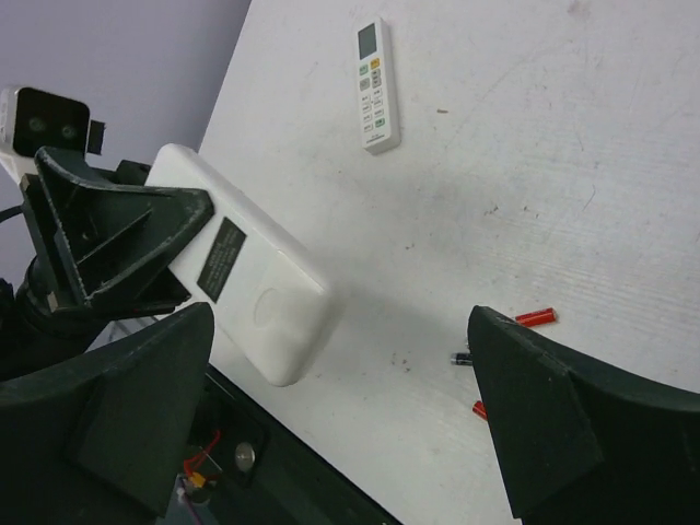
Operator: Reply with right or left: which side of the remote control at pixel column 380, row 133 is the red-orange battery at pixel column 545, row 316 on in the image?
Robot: right
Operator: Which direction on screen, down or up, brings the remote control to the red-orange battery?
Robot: down
